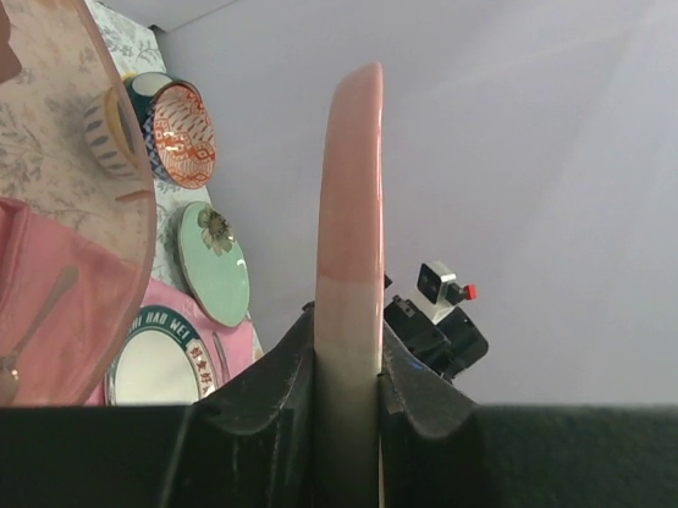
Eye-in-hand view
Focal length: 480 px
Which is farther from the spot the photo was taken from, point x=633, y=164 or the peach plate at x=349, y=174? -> point x=633, y=164
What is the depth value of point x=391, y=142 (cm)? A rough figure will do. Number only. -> 80
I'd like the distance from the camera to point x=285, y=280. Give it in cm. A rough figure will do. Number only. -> 87
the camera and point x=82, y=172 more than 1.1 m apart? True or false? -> False
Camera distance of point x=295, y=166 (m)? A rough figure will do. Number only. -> 0.84
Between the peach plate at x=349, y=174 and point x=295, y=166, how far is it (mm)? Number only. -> 748
